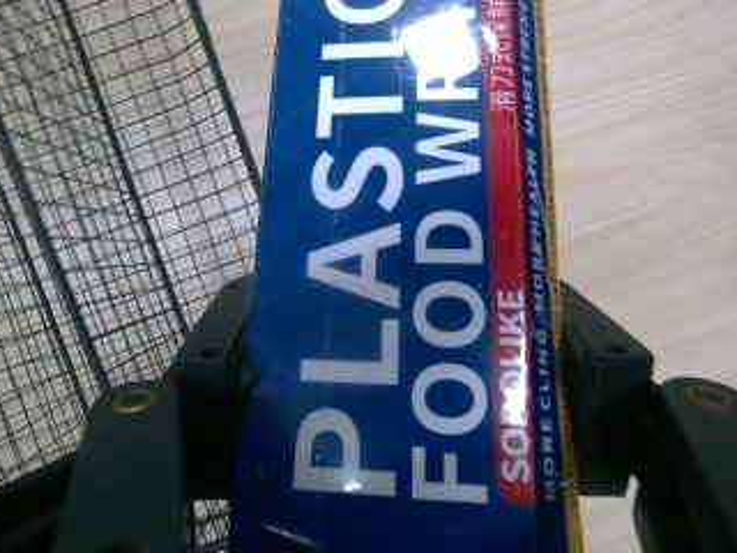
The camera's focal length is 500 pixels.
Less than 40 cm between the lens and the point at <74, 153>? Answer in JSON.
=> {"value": true}
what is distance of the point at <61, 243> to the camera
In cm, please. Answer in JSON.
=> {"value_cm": 29.4}
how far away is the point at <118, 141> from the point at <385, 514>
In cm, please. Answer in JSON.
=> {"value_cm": 29.6}
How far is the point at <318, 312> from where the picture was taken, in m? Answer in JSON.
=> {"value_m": 0.080}
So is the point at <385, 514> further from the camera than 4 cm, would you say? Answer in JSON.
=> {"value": true}
